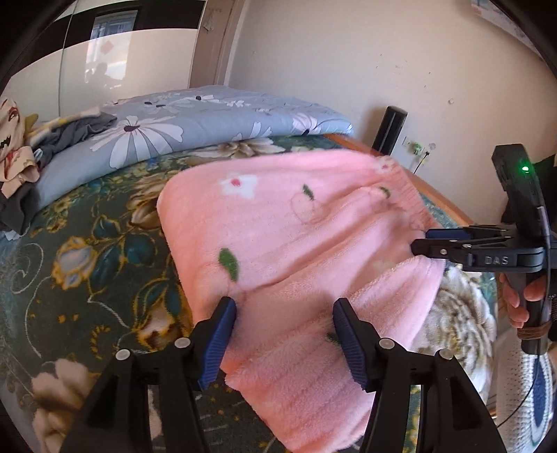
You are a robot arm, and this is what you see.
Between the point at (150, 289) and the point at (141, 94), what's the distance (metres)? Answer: Roughly 1.571 m
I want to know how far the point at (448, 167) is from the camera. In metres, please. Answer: Roughly 1.096 m
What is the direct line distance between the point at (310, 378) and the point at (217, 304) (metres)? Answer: Roughly 0.064 m
